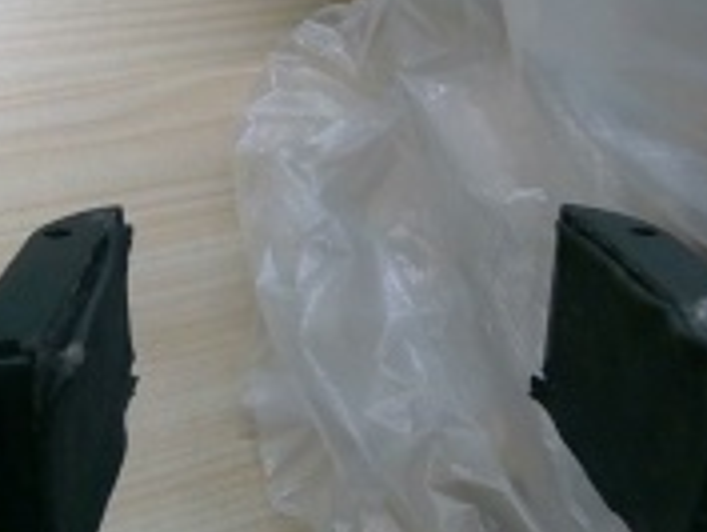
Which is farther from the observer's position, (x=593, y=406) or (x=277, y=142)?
(x=277, y=142)

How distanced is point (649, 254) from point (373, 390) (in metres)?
0.082

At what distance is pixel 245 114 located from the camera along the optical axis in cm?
24.9

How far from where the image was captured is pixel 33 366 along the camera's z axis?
6.8 cm

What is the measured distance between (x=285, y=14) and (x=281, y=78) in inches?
2.64

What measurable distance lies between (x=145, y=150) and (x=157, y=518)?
10.3 centimetres

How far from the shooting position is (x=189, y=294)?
20.3cm

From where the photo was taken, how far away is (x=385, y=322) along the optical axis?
17.8 cm

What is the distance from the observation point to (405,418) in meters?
0.160

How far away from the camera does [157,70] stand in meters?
0.251

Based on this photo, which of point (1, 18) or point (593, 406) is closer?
point (593, 406)

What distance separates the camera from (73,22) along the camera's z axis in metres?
0.256

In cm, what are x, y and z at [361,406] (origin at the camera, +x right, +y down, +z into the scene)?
(0.1, 2.5, 16.2)

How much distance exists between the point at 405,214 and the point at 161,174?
7.0cm

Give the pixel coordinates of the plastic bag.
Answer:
(705, 30)

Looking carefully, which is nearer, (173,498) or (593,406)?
(593,406)

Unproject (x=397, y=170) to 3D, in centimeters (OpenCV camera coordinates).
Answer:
(1.0, -2.2, 20.2)

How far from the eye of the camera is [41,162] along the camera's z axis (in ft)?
0.711
